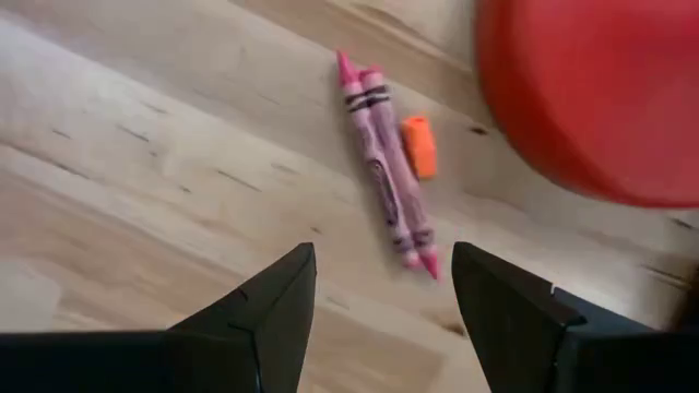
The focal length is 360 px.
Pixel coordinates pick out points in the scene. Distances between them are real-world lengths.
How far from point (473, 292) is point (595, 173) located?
0.08 meters

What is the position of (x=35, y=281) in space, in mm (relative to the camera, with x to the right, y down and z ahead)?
(-143, 38, 155)

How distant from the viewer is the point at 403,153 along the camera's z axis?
0.14 meters

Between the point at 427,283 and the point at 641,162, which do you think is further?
the point at 427,283

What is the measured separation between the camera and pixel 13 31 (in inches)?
5.53

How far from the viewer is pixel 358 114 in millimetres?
140

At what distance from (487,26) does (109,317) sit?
0.669 ft

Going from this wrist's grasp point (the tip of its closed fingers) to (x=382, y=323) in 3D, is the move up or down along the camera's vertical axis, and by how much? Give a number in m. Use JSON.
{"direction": "down", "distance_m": 0.040}

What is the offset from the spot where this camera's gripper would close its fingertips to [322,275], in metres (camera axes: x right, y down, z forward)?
(-0.026, 0.017, 0.049)

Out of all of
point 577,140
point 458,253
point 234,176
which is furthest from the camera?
point 234,176

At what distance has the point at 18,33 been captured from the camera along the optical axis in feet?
0.46

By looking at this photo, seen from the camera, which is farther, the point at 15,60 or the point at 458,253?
the point at 15,60

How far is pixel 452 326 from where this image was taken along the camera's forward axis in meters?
0.16

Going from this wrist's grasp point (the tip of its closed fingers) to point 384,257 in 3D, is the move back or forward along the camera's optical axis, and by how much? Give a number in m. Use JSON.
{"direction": "forward", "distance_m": 0.049}

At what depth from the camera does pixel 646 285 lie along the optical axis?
6.41 inches

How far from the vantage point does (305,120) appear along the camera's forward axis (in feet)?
0.49

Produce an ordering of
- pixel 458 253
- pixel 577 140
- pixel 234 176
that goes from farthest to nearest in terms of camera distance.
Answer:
1. pixel 234 176
2. pixel 577 140
3. pixel 458 253

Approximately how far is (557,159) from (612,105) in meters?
0.03

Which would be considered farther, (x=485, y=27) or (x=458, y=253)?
(x=485, y=27)

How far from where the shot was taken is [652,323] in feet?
0.54

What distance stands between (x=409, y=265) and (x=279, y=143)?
7.6 cm

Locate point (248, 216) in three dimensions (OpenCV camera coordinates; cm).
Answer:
(-4.7, 0.9, 15.4)

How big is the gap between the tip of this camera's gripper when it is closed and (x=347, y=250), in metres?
0.05

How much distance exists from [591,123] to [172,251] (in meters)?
0.18

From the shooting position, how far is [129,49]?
143mm

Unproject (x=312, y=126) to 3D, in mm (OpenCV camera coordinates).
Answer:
(-18, -30, 149)

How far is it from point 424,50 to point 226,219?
0.11 meters
